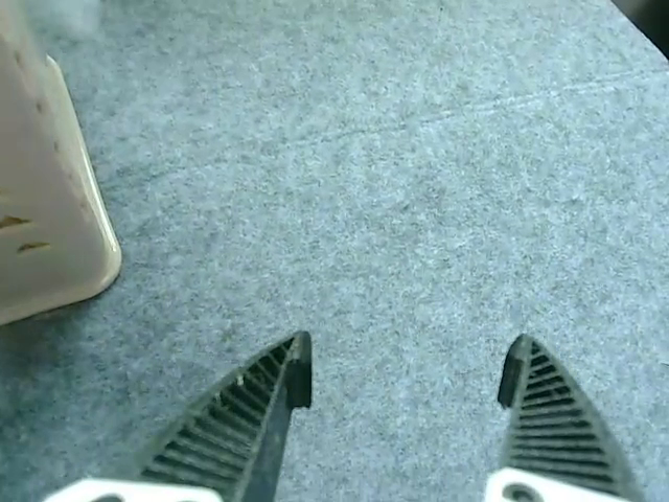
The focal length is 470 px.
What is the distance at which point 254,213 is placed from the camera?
23.3cm

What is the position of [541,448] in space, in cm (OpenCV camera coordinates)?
(3.5, 3.5, 8.5)

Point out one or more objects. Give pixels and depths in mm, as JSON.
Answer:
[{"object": "cream basket", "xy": [43, 188], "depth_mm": 143}, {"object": "counter", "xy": [419, 157], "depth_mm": 275}]

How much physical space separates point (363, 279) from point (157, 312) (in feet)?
0.310

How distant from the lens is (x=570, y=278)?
26.0 centimetres

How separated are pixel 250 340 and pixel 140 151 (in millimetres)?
111

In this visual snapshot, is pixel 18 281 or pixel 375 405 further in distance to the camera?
pixel 375 405

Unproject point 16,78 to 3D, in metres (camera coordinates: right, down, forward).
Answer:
(-0.078, -0.041, 0.111)

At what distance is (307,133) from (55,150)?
0.146 m

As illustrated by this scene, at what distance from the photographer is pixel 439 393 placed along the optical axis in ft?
0.702

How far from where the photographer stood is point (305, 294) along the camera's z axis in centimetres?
22.1

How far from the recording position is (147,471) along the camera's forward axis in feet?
0.258

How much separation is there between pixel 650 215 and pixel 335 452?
0.243 meters

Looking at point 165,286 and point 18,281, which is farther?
point 165,286

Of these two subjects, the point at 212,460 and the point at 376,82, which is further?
the point at 376,82

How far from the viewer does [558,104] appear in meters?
0.325

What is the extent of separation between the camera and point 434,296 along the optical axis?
0.236m

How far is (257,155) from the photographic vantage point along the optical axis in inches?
9.84
